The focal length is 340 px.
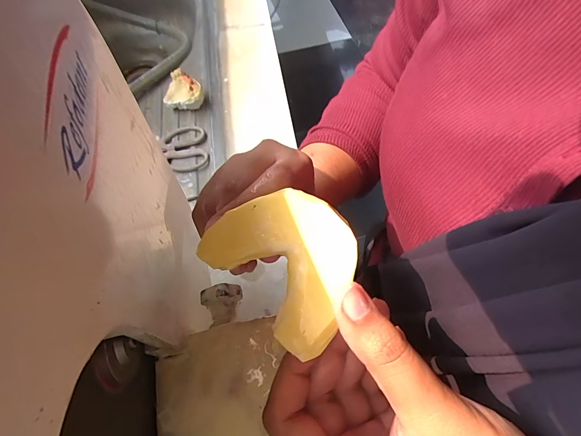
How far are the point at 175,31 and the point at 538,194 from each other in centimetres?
78.5

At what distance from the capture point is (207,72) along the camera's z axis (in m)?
0.58

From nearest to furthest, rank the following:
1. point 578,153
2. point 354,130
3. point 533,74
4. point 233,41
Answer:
point 578,153 → point 533,74 → point 354,130 → point 233,41

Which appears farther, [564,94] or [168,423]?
[168,423]

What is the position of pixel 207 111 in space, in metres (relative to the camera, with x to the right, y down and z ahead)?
(-0.135, -0.173, 0.545)

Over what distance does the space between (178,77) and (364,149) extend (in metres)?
0.37

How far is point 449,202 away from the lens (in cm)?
18.6

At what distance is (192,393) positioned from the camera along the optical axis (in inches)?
8.03

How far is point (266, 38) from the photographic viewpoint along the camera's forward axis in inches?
25.07

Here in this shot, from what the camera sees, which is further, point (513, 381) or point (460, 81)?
point (460, 81)

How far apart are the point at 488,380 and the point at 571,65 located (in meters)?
0.14

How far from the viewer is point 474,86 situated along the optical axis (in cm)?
17.5

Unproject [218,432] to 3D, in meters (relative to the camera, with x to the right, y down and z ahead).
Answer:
(-0.042, 0.125, 0.194)

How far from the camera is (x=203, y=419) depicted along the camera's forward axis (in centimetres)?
19.8

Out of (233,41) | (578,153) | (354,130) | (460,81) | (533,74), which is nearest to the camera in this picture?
(578,153)

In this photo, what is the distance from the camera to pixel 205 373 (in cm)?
21.0

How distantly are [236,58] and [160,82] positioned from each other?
0.14 meters

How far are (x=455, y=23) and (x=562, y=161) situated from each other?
3.74 inches

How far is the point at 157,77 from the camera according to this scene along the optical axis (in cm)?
56.5

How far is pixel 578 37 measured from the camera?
14.0cm

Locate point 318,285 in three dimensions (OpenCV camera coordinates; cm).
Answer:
(1.1, 2.7, 13.4)
